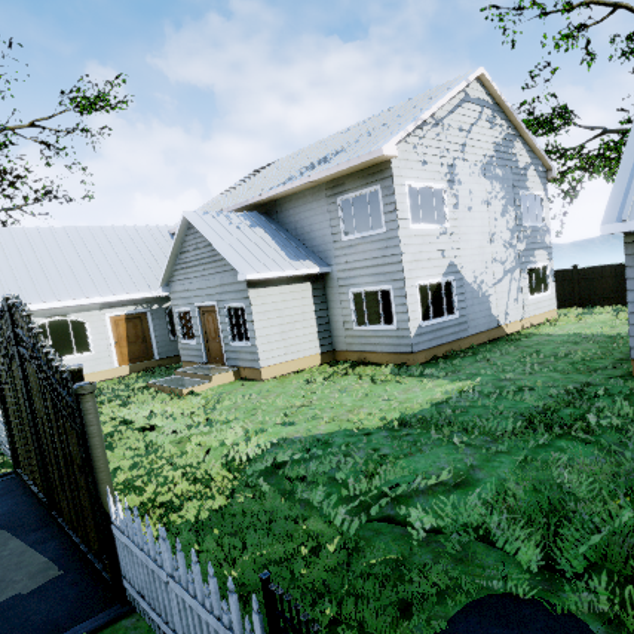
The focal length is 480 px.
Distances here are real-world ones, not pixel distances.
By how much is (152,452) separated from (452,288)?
10.2m

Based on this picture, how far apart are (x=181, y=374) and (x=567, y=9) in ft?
62.3

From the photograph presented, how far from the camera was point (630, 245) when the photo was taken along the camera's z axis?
924 centimetres

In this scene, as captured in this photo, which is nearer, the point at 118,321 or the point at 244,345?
the point at 244,345

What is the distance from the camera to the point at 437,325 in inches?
587

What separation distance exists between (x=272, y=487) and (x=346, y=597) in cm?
295

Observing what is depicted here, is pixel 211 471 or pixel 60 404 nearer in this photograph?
pixel 60 404

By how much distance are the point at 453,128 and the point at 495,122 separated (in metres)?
2.76

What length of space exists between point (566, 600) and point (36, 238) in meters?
23.0

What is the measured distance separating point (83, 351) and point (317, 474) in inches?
620

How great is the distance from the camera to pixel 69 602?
5569 millimetres

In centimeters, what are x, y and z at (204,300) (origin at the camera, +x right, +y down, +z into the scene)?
(-391, -56, 1765)

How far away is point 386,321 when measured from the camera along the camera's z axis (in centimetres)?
1489

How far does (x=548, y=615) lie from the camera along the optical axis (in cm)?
381

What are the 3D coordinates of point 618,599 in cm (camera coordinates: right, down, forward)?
(251, 235, 359)

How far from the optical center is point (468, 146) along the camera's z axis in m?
16.2

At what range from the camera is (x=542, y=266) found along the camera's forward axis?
19526 mm

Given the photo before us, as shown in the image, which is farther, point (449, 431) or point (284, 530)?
point (449, 431)

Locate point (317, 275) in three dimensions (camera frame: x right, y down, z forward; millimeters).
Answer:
(82, -1443, 16827)

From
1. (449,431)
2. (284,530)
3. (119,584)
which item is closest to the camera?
(119,584)

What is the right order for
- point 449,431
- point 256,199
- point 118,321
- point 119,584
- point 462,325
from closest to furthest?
1. point 119,584
2. point 449,431
3. point 462,325
4. point 256,199
5. point 118,321

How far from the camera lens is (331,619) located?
4.31 metres

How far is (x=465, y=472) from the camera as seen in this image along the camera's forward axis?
6.46m
